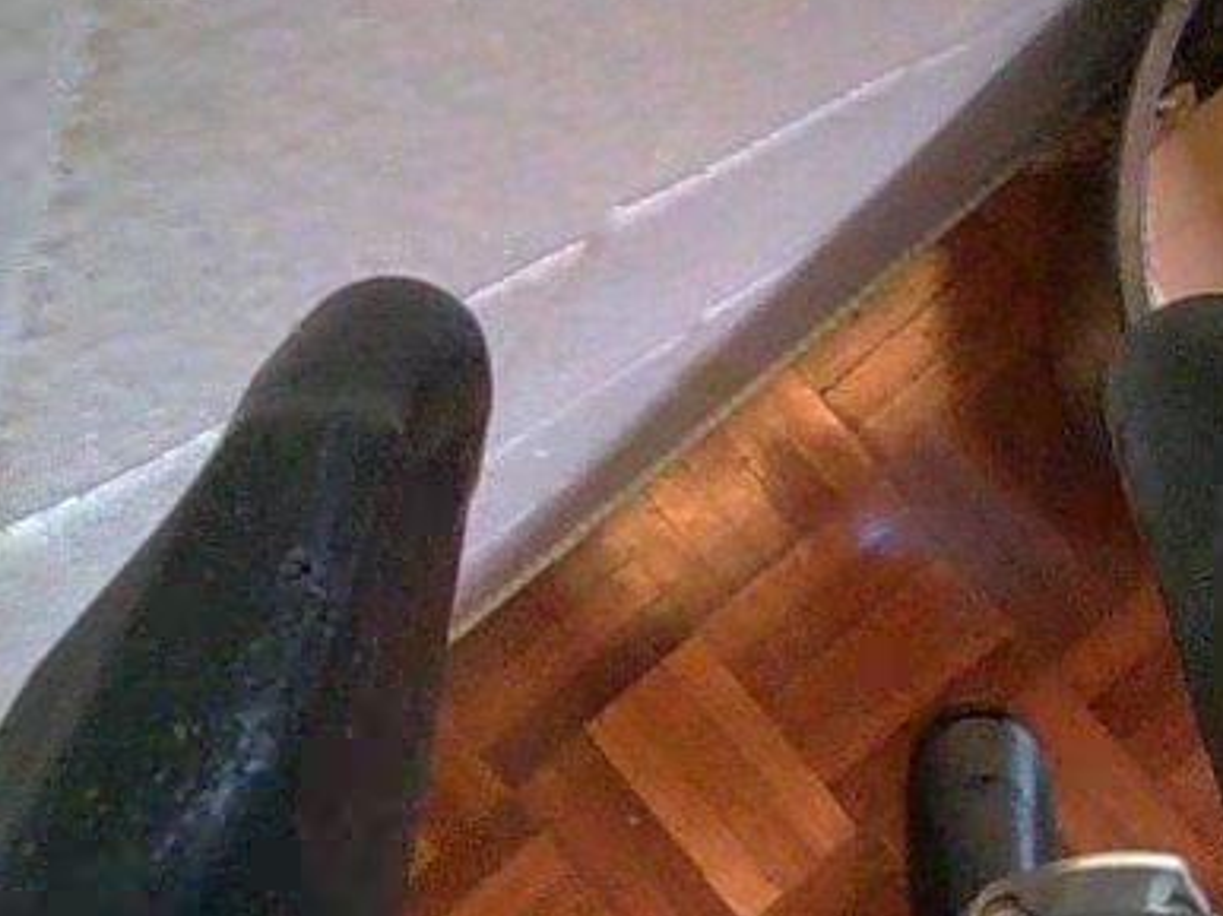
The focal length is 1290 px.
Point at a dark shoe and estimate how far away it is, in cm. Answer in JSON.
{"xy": [983, 822], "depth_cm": 57.1}
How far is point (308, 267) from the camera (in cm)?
14.9
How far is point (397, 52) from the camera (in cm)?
12.6
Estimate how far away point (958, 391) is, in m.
0.633
